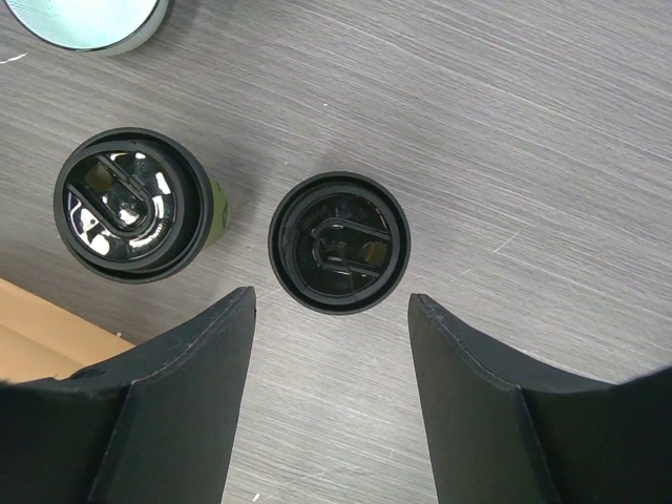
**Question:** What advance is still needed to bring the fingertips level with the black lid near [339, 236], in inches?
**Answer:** 3.3

